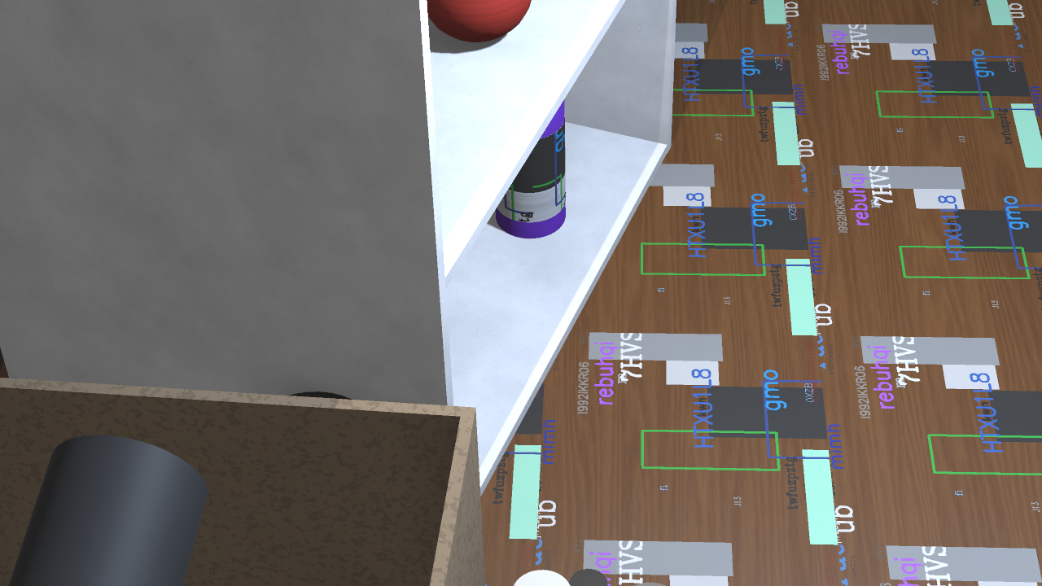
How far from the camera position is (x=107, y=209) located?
1086mm

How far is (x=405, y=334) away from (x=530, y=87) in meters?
0.187

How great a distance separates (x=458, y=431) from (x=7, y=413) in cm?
23.1

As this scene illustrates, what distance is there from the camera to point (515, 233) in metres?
1.357

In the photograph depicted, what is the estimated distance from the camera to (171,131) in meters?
1.024

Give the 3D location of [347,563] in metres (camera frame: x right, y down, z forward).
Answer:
(-0.092, 0.143, 1.023)

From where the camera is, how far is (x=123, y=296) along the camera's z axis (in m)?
1.132

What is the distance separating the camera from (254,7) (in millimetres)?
944

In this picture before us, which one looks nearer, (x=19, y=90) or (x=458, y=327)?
(x=19, y=90)

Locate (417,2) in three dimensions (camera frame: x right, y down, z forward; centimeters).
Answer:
(-4.8, -13.6, 90.3)

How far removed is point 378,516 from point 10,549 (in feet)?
0.691

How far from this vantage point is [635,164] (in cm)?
141.4

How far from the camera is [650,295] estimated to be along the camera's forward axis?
132.3cm

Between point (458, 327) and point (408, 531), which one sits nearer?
point (408, 531)

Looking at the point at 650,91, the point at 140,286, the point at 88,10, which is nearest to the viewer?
the point at 88,10

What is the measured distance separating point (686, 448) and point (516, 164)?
23.3 cm

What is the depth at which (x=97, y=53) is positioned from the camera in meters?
1.007

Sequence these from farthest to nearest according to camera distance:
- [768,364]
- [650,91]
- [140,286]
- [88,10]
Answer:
1. [650,91]
2. [768,364]
3. [140,286]
4. [88,10]

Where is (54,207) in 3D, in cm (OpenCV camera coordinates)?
(-26.6, -4.8, 110.3)

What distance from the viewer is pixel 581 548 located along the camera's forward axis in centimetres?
116.0

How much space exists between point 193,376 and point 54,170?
15.5 cm

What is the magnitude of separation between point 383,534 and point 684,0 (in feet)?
2.341

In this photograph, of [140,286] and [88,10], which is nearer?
[88,10]
